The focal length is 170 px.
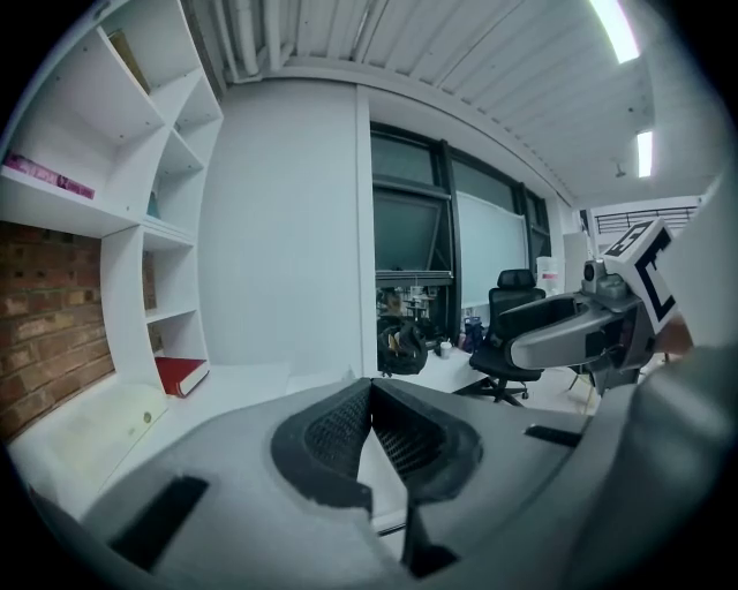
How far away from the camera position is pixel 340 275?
100.4cm

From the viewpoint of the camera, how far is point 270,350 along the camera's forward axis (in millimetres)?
895

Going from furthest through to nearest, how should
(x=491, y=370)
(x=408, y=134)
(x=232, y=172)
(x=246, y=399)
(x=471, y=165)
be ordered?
1. (x=471, y=165)
2. (x=408, y=134)
3. (x=491, y=370)
4. (x=232, y=172)
5. (x=246, y=399)

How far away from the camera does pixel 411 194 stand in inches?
57.06

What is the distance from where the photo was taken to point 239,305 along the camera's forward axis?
83.0 cm

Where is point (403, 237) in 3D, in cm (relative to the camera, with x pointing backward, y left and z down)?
(-151.9, -30.8, -50.6)

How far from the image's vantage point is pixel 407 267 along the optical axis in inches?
61.71

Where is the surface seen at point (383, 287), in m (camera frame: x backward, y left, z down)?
(-1.390, -0.116, -0.050)

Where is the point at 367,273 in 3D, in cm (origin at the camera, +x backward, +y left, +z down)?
(-105.1, 1.1, -12.2)

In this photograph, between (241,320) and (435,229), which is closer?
(241,320)

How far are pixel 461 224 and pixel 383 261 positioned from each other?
1020 millimetres

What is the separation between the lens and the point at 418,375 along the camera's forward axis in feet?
3.94

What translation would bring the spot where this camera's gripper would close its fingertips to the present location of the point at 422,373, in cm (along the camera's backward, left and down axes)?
(-110.6, -39.7, 55.5)

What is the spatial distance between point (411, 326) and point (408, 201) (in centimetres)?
112.5

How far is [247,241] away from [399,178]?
50.90 inches

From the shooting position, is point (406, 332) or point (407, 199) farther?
point (407, 199)

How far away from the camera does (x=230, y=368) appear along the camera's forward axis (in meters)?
0.56

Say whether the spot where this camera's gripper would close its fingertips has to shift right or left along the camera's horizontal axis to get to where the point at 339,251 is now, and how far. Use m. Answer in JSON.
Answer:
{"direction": "left", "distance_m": 0.180}

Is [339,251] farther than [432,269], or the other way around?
[432,269]

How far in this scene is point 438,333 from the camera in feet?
5.67

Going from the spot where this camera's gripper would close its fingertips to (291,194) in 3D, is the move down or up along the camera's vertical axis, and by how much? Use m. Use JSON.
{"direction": "up", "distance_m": 0.629}

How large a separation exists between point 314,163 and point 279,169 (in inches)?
8.44

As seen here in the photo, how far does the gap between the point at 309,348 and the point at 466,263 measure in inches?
67.29

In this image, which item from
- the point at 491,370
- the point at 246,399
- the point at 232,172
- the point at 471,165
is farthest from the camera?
the point at 471,165

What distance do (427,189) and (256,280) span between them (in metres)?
1.59

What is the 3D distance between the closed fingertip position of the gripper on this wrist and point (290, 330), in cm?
94.5

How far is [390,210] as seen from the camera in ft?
4.74
